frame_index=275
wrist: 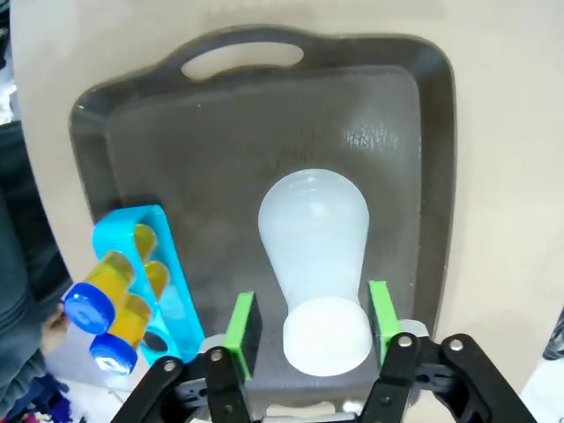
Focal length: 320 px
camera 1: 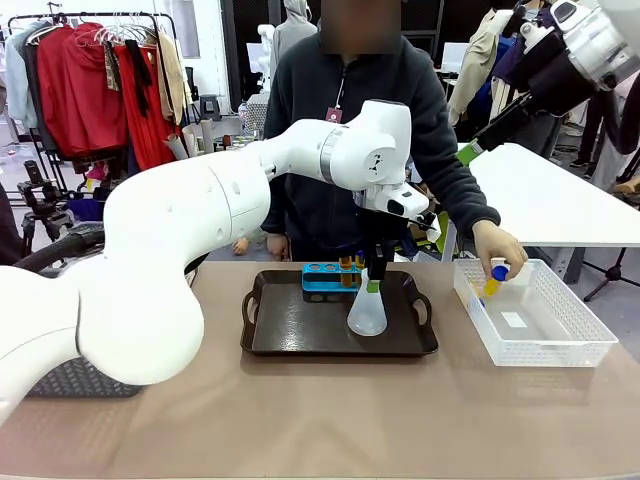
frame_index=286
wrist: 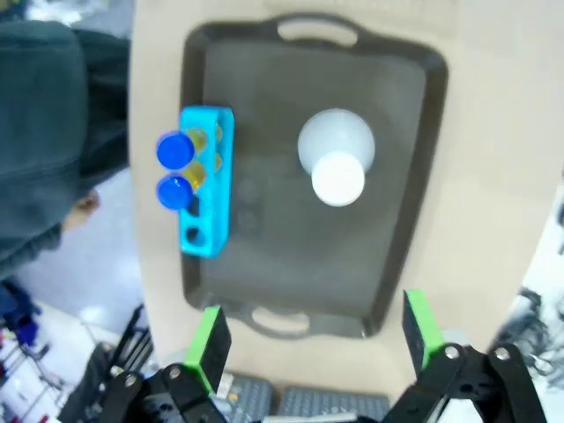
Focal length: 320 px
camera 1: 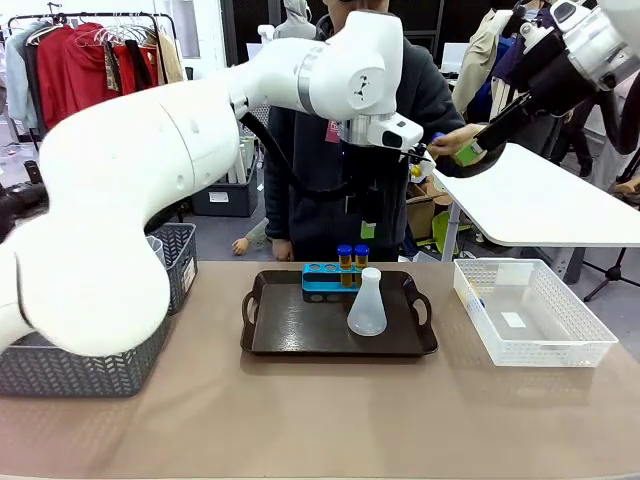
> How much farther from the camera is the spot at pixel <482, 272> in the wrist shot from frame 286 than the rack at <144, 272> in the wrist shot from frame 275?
17.7cm
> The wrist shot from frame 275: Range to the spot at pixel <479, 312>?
About 29.3cm
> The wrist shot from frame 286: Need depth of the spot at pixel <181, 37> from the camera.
About 32.8cm
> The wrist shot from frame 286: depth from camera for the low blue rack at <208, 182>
About 33.0cm
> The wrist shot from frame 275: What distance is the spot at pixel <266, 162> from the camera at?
About 23.7cm
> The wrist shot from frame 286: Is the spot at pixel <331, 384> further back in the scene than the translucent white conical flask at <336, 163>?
Yes
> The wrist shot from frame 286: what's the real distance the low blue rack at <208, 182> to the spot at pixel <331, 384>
About 42.0cm
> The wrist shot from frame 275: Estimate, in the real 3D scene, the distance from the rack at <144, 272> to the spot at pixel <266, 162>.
About 12.1cm
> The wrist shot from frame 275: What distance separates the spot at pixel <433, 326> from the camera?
About 26.3cm
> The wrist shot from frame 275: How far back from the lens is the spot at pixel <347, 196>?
About 21.8cm
